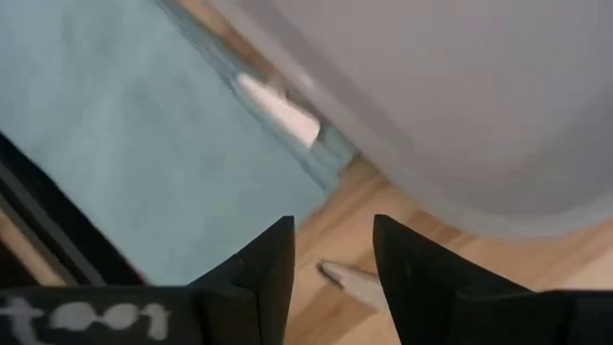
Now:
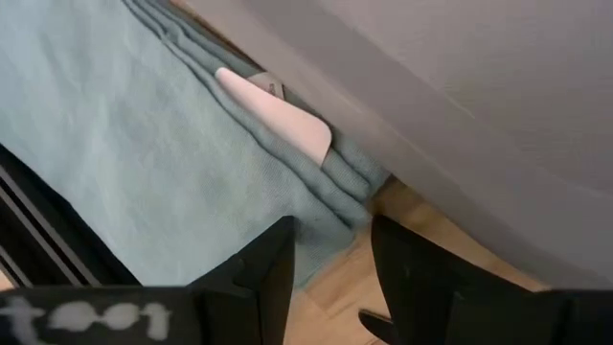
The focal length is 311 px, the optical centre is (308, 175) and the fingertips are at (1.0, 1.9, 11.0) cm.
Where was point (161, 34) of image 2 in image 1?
[193, 41]
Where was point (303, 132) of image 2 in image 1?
[298, 124]
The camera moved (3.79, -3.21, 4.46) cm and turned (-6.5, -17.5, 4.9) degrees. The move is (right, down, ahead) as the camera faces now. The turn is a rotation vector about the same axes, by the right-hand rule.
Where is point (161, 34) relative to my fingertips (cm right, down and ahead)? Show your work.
In image 1: (193, 41)
Lens distortion: small
Corrected for the turn = (193, 41) rotated by (6.5, 17.5, -4.9) degrees = (277, 14)
Disparity in x = 277 - 161 = 116 px
Pixels from centre = 277 - 308 = -31 px
Depth = (focal length * move right - pixels from centre * move ahead) / disparity = (311 * 3.79 - (-31) * 4.46) / 116 = (1178.69 - (-138.26)) / 116 = 1316.95 / 116 = 11.4 cm
Right of the camera ≈ -5.5 cm
Down from the camera ≈ -5.3 cm
Offset = (right, down, depth) - fingertips = (-5.5, -5.3, 11.4) - (1.0, 1.9, 11.0) = (-6.5, -7.2, 0.4) cm
Between the fingers? no
